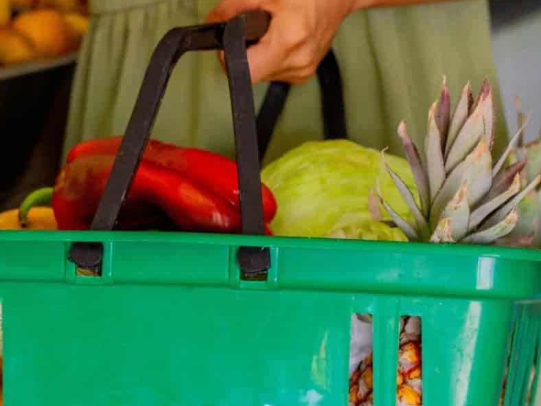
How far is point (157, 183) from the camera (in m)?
1.83
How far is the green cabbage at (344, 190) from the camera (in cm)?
193.2
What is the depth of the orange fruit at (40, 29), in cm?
240.3
